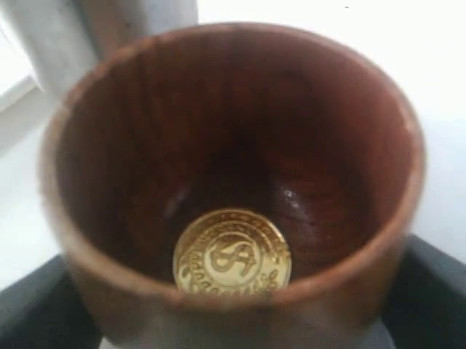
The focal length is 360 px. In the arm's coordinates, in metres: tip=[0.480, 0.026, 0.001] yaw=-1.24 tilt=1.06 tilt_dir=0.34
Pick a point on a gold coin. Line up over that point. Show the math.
Gold coin: at (231, 252)
Spot straight below the gripper: (236, 259)
Offset right in the picture: about -0.001 m
Offset up in the picture: about -0.001 m
Picture right, in the arm's axes = (cos(yaw), sin(yaw)) = (cos(-1.24), sin(-1.24)) = (0.325, -0.946)
Picture up, in the arm's axes = (-sin(yaw), cos(yaw)) = (0.946, 0.325)
Move = offset right * picture right + offset up * picture up = -0.001 * (0.325, -0.946) + (-0.001) * (0.946, 0.325) = (-0.001, 0.001) m
New position = tip + move = (0.480, 0.026) + (-0.001, 0.001) = (0.479, 0.027) m
Distance to move = sqrt((-0.001)^2 + 0.001^2) = 0.001 m
Lined up before the move (within 0.02 m)? 0.001 < 0.02, so yes
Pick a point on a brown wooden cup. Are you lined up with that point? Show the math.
Brown wooden cup: at (269, 120)
Spot straight below the gripper: (236, 259)
Offset right in the picture: about 0.010 m
Offset up in the picture: about 0.029 m
Picture right, in the arm's axes = (cos(yaw), sin(yaw)) = (cos(-1.24), sin(-1.24)) = (0.325, -0.946)
Picture up, in the arm's axes = (-sin(yaw), cos(yaw)) = (0.946, 0.325)
Move = offset right * picture right + offset up * picture up = 0.010 * (0.325, -0.946) + 0.029 * (0.946, 0.325) = (0.031, 0.000) m
New position = tip + move = (0.480, 0.026) + (0.031, 0.000) = (0.511, 0.026) m
Distance to move = sqrt(0.031^2 + 0.000^2) = 0.031 m
Lined up (within 0.02 m)? 0.031 >= 0.02, so no
